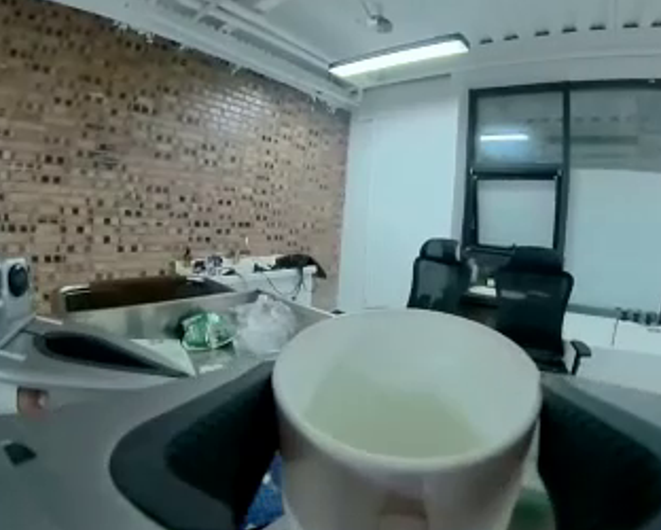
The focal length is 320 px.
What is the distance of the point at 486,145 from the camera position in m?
2.69

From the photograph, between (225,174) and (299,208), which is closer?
(225,174)

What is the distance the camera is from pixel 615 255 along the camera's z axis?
6.530 feet

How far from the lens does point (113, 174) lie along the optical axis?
2011 mm

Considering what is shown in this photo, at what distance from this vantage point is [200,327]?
654 millimetres

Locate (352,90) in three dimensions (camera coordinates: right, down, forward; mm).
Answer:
(188, -1936, 3210)

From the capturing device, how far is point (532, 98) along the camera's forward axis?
228.8 cm

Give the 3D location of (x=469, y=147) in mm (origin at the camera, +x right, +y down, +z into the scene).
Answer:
(1348, -1152, 2772)

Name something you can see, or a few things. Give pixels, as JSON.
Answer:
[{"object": "mug", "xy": [405, 418]}]

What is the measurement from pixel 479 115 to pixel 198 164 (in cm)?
264.0

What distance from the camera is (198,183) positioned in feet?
8.05

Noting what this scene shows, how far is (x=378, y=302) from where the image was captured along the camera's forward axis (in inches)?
133.48

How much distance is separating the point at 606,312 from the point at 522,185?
139.3 centimetres

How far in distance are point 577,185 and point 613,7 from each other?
1487 mm

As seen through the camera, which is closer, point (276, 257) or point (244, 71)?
point (244, 71)

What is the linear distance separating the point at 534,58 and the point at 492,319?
2.14m

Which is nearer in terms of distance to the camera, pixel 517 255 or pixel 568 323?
pixel 517 255

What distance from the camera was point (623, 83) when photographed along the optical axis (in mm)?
1684
